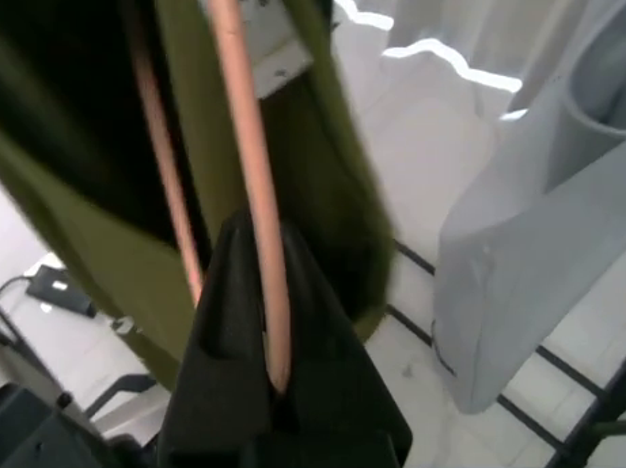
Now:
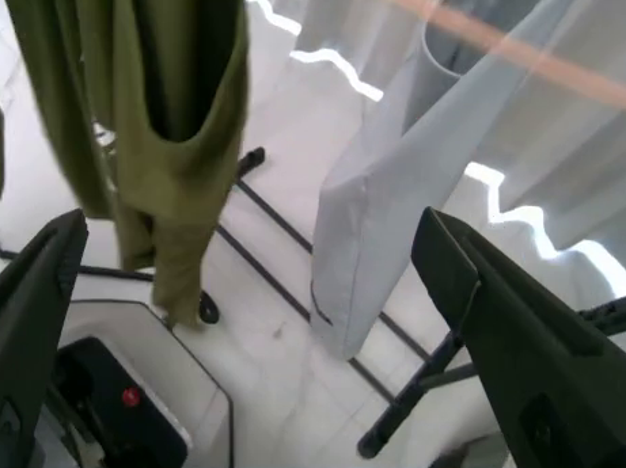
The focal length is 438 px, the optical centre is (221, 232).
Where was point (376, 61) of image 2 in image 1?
[488, 43]
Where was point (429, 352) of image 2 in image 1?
[601, 385]
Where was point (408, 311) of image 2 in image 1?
[566, 336]
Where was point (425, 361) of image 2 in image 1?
[597, 397]
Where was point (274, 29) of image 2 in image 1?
[362, 28]
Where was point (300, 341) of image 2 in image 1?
[436, 378]
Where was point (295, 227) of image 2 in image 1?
[411, 247]
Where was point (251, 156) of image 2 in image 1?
hidden
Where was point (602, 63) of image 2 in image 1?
out of view
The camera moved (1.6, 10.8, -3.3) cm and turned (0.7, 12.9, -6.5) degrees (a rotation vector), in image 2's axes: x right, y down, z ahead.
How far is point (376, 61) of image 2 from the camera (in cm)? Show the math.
Match in image 1: (488, 43)
Lens distortion: small
With the camera's turn undone = (488, 43) rotated by (-0.7, -12.9, 6.5) degrees = (383, 91)
Shift in y = 91 - 61 = 30 px
Pixels from centre = 91 - 232 = -141 px
Depth = (focal length × move down - pixels from centre × move ahead) / shift = (438 × 10.8 - (-141) × (-3.3)) / 30 = (4730.4 - 465.3) / 30 = 4265.1 / 30 = 142.2 cm
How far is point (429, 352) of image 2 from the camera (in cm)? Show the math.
Match in image 1: (601, 385)
Lens distortion: too large to triangulate
Depth by eye ≈ 105.5 cm
